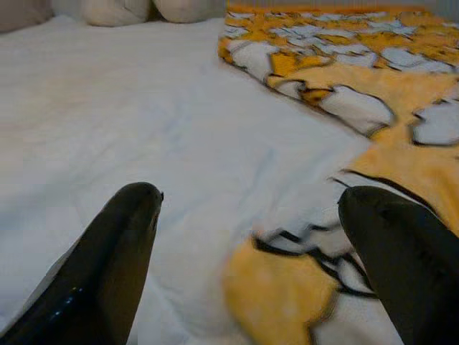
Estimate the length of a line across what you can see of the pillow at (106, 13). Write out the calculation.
Actual span ≈ 23.2 cm
Edges: (82, 13), (148, 13)
Span in pixels = 148 - 82 = 66 px
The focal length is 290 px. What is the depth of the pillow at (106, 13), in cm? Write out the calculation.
Distance = focal length · actual span / span in pixels = 290 · 23.2 / 66 = 101.9 cm
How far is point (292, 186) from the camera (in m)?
0.298
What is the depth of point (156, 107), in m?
0.476
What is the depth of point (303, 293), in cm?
20.4
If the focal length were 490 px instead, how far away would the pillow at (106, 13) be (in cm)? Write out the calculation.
Distance = focal length · actual span / span in pixels = 490 · 23.2 / 66 = 172.2 cm
